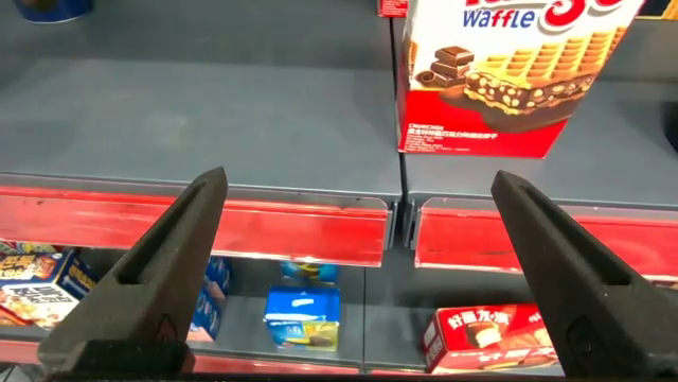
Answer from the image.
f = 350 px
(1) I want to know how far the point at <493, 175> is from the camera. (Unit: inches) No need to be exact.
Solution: The depth is 9 inches.
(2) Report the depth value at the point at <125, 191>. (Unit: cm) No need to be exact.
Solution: Maybe 22 centimetres.
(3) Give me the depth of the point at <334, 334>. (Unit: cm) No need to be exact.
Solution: Roughly 49 centimetres.
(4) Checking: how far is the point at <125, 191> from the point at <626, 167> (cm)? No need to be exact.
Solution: Estimated: 33 centimetres.
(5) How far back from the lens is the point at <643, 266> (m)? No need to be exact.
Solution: Around 0.22 metres.
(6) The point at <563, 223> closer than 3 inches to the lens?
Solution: nope
